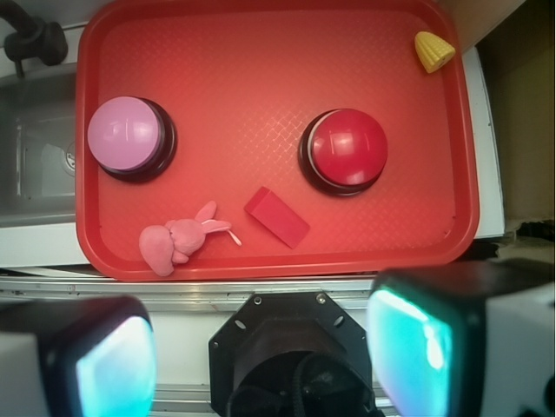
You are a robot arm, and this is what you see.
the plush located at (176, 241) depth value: 26 cm
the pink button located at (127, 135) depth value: 27 cm
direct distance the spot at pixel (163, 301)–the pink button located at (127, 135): 16 cm
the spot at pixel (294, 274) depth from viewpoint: 29 cm
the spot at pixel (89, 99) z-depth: 30 cm
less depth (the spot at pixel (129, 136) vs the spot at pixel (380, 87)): the spot at pixel (129, 136)
